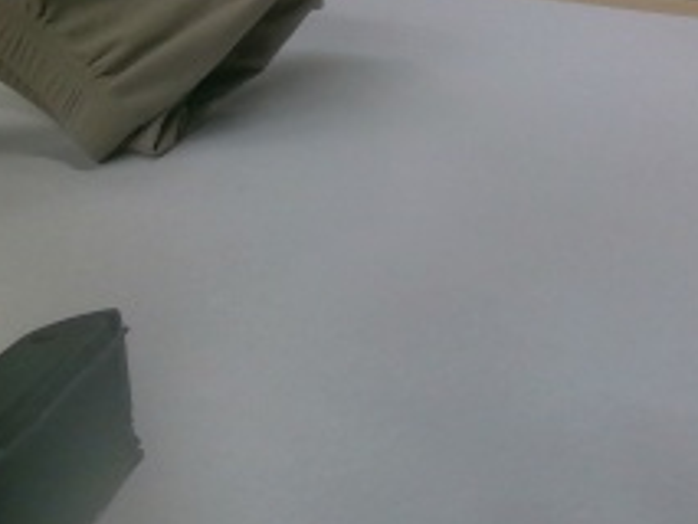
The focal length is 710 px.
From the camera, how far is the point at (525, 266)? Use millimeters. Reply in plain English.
From the lens, the point at (525, 266) is about 220 mm away.
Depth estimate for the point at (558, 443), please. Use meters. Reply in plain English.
The camera is separated from the point at (558, 443) by 0.165 m.
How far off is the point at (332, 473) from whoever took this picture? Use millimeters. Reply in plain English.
From the viewpoint of this photo, the point at (332, 473) is 166 mm away.
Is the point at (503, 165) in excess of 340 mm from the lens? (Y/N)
N.
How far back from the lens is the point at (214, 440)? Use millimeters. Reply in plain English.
The range from the camera to the point at (214, 440) is 177 mm.
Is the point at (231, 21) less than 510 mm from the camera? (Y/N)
Y.
